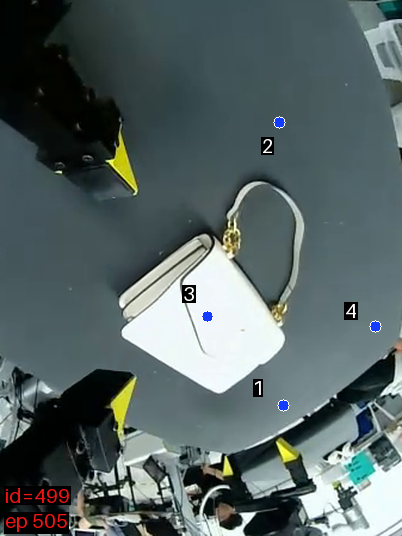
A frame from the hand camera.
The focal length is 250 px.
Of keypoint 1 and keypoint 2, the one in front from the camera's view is keypoint 2.
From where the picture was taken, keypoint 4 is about 0.524 m away.
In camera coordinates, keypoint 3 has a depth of 0.277 m.
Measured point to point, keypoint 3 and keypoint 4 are 0.512 m apart.
